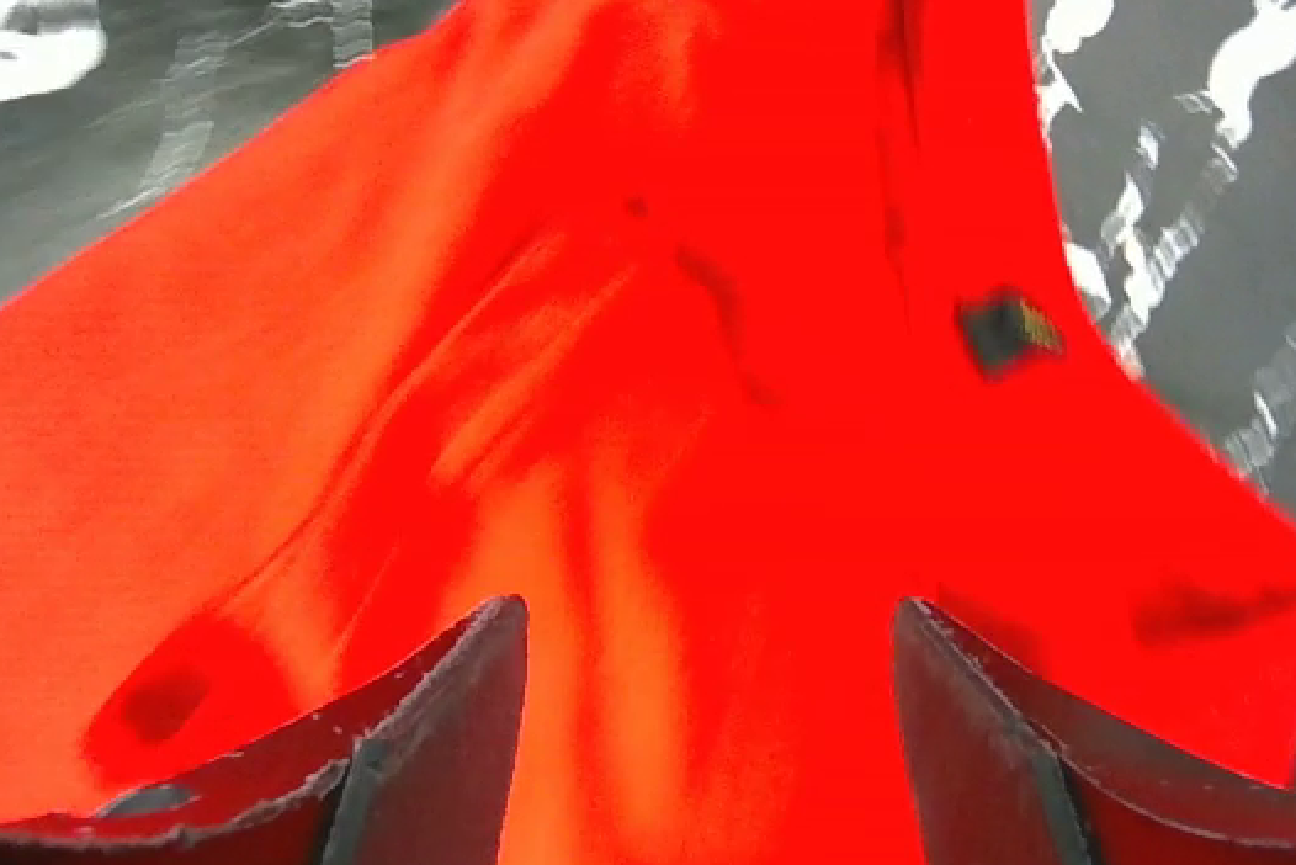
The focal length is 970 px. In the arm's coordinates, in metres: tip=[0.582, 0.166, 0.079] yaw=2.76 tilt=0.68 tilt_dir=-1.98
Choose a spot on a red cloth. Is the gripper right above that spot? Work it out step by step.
Red cloth: at (562, 316)
Going straight down, the gripper lands at: (703, 543)
Gap right in the image ~ -0.027 m
Gap up in the image ~ 0.046 m
Image right, in the arm's axes = (cos(yaw), sin(yaw)) = (cos(2.76), sin(2.76)) = (-0.928, 0.372)
Image up, in the arm's axes = (-sin(yaw), cos(yaw)) = (-0.372, -0.928)
Move = gap right * image right + gap up * image up = -0.027 * (-0.928, 0.372) + 0.046 * (-0.372, -0.928) = (0.008, -0.053) m
Target = tip + move = (0.582, 0.166) + (0.008, -0.053) = (0.590, 0.113) m
Distance to move = sqrt(0.008**2 + (-0.053)**2) = 0.054 m
Lined up (within 0.02 m)? 0.054 >= 0.02, so no
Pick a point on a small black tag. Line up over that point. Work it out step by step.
Small black tag: at (1006, 328)
Going straight down, the gripper lands at: (703, 543)
Gap right in the image ~ 0.061 m
Gap up in the image ~ 0.043 m
Image right, in the arm's axes = (cos(yaw), sin(yaw)) = (cos(2.76), sin(2.76)) = (-0.928, 0.372)
Image up, in the arm's axes = (-sin(yaw), cos(yaw)) = (-0.372, -0.928)
Move = gap right * image right + gap up * image up = 0.061 * (-0.928, 0.372) + 0.043 * (-0.372, -0.928) = (-0.073, -0.017) m
Target = tip + move = (0.582, 0.166) + (-0.073, -0.017) = (0.509, 0.149) m
Distance to move = sqrt((-0.073)**2 + (-0.017)**2) = 0.075 m
Lined up to begin with (within 0.02 m)? 0.075 >= 0.02, so no
